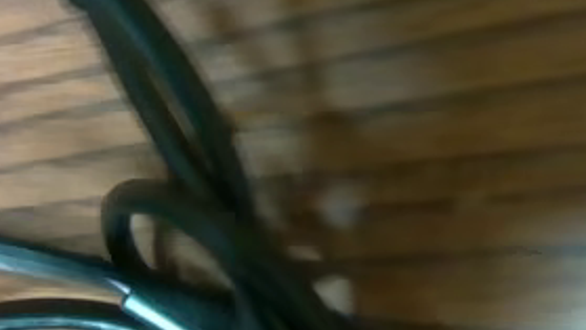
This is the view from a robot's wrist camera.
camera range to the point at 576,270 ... 9.2 centimeters
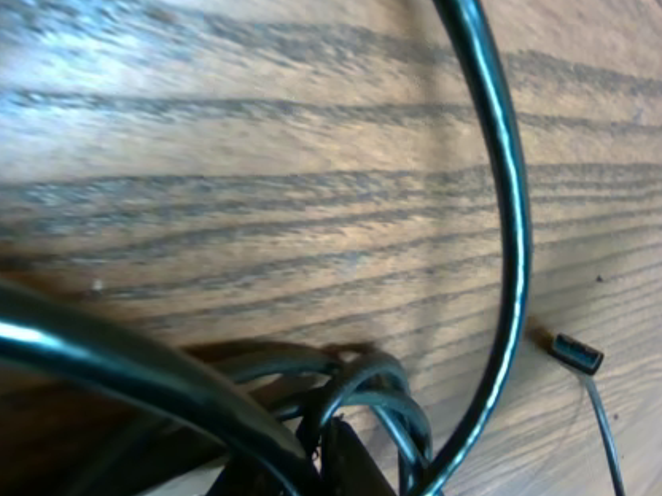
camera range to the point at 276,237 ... 7.4 centimeters
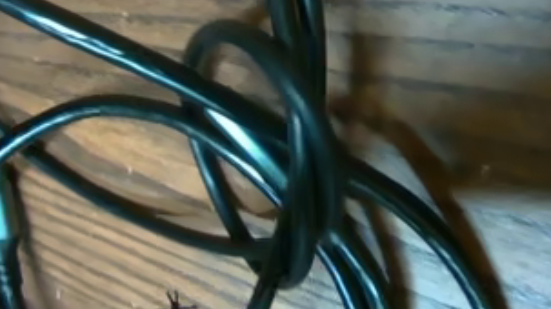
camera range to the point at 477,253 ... 11.3 centimeters
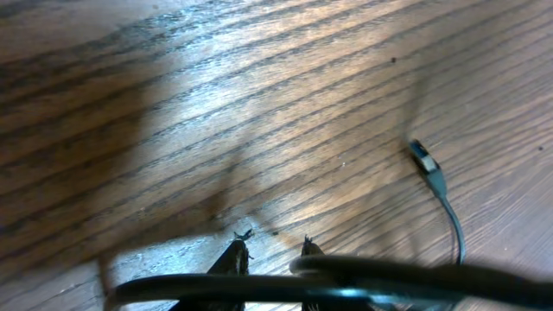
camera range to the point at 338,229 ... 13.6 centimeters
